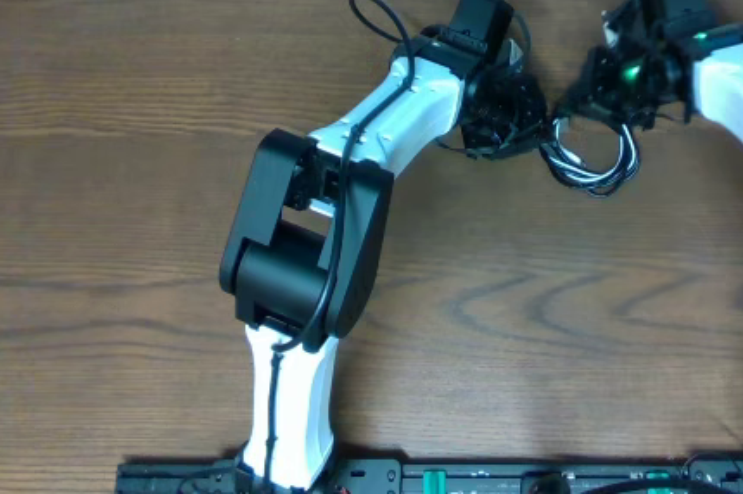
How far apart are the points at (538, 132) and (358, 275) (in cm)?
37.1
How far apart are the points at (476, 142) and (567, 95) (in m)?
0.131
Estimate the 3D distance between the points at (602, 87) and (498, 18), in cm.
13.9
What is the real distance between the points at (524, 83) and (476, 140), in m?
0.083
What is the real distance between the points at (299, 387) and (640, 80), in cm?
45.1
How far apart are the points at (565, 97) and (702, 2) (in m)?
0.219
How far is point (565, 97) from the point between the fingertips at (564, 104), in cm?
1.2
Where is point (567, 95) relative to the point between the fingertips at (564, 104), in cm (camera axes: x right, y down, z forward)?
0.3, -0.9, -1.3
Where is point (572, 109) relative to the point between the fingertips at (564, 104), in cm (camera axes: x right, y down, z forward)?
0.6, 0.9, -3.4
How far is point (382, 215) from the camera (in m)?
0.534
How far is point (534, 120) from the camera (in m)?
0.831
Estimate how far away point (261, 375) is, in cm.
59.5
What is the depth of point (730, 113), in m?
0.653
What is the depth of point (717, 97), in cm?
66.3
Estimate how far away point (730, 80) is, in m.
0.640
